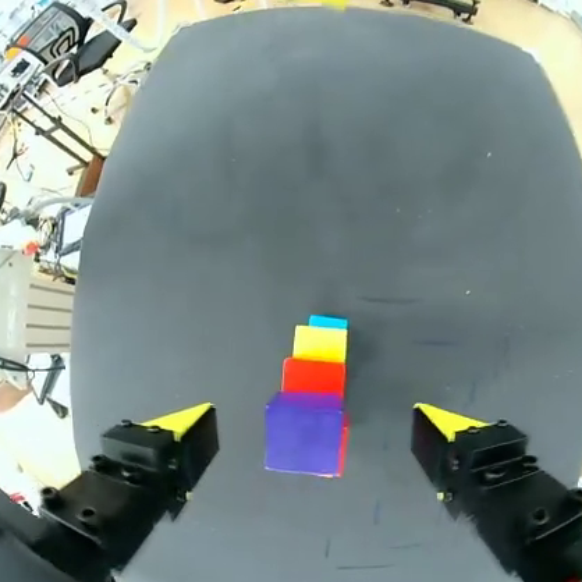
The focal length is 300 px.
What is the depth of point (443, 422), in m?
0.085
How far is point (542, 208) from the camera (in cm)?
26.2
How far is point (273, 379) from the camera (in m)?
0.256
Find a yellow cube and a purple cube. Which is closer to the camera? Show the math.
Yellow cube: pixel (318, 343), depth ≈ 17.2 cm
Purple cube: pixel (305, 422), depth ≈ 13.1 cm
Depths: 13.1 < 17.2
Closer to the camera: purple cube
